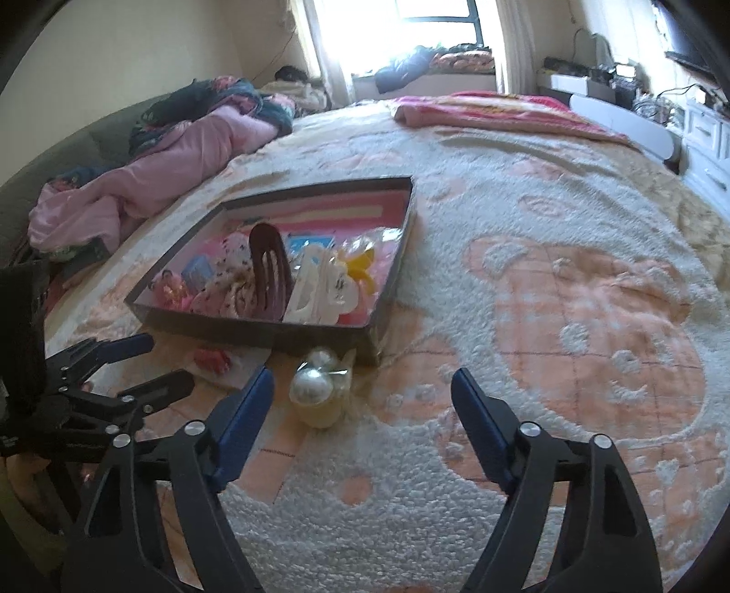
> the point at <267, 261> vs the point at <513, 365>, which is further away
point at <267, 261>
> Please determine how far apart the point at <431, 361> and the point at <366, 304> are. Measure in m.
0.063
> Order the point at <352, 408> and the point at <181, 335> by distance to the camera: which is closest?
point at <352, 408>
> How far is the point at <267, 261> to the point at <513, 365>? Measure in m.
0.202
